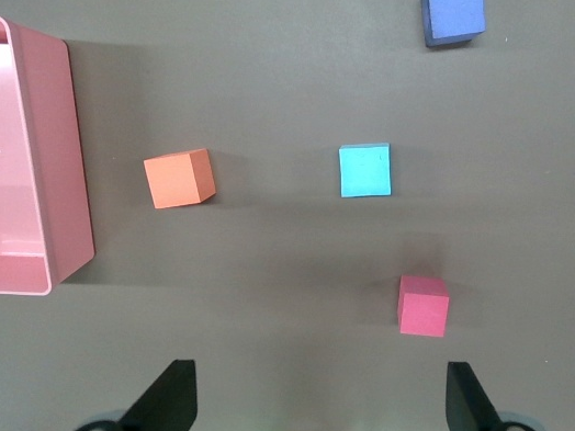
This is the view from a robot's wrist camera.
- Determine the vertical component, in the gripper camera image, of the blue block @ (452, 2)'s offset from the gripper's pointing line. Tell me briefly.
- It's 263 millimeters up.
- How far away along the pointing direction is the blue block @ (452, 2) from the gripper fingertips? Tell me briefly.
- Looks like 323 millimeters.
- To center the gripper on the blue block @ (452, 2), go left or right? Tell me briefly.
- That's right.
